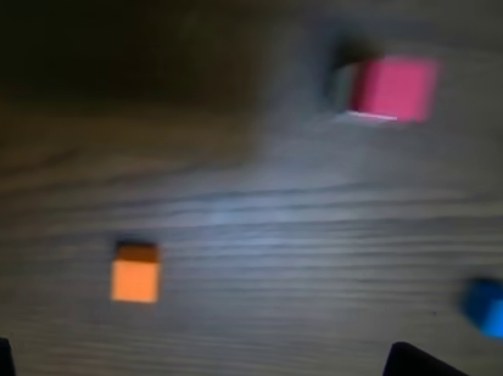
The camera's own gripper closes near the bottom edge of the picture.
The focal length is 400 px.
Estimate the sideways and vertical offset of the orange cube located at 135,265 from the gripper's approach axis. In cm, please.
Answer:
4.0 centimetres to the left; 5.7 centimetres down
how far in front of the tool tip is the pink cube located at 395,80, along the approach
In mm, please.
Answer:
119 millimetres
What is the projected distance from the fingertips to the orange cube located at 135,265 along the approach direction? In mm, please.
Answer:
131 millimetres
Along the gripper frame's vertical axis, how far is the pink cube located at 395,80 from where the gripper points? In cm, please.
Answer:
5.3 centimetres up
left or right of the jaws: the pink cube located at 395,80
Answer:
right
